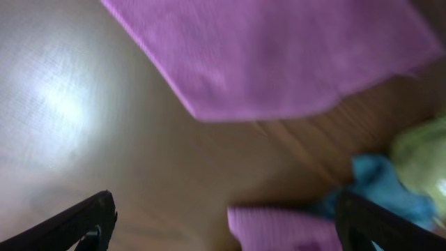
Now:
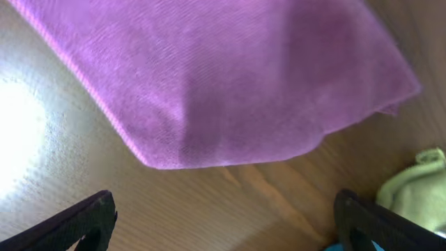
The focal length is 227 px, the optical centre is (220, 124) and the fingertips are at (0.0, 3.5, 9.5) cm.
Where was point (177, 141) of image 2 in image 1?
[218, 100]
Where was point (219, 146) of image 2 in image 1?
[249, 103]
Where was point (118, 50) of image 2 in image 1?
[174, 33]
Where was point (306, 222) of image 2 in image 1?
[323, 168]
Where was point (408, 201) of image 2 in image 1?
[421, 155]
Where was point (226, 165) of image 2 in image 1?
[256, 120]
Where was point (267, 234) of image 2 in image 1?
[287, 176]
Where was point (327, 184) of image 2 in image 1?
[344, 137]
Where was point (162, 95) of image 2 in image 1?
[206, 66]
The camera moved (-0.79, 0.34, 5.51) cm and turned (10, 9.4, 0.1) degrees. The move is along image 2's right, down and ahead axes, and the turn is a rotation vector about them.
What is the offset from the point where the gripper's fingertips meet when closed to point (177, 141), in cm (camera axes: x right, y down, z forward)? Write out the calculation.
Same point in image 1: (218, 100)
Lens distortion: small
With the camera's turn undone = (218, 100) rotated by (-10, -9.4, -0.1) degrees = (180, 140)
Shift in x = 180 − 177 = 3 px, too small to triangulate
Depth ≈ 18.0 cm
Right of the camera = (x − centre x) × depth ÷ focal length = (177 − 220) × 18.0 ÷ 227 = -3.4 cm
Down from the camera = (y − centre y) × depth ÷ focal length = (141 − 124) × 18.0 ÷ 227 = 1.3 cm
From the fingertips = (right, down, depth) − fingertips = (-3.4, 1.3, 18.0) − (0.0, 3.5, 9.5) = (-3.4, -2.2, 8.5) cm
Would closing now pinch that exact spot? no
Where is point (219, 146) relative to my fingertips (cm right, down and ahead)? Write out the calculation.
Same point in image 1: (249, 103)
Lens distortion: small
With the camera's turn undone = (249, 103) rotated by (-10, -9.4, -0.1) degrees = (211, 143)
Shift in x = 211 − 219 = -8 px, too small to triangulate
Depth ≈ 19.2 cm
Right of the camera = (x − centre x) × depth ÷ focal length = (219 − 220) × 19.2 ÷ 227 = -0.1 cm
Down from the camera = (y − centre y) × depth ÷ focal length = (146 − 124) × 19.2 ÷ 227 = 1.9 cm
From the fingertips = (right, down, depth) − fingertips = (-0.1, 1.9, 19.2) − (0.0, 3.5, 9.5) = (-0.1, -1.6, 9.7) cm
Would closing now pinch that exact spot? no
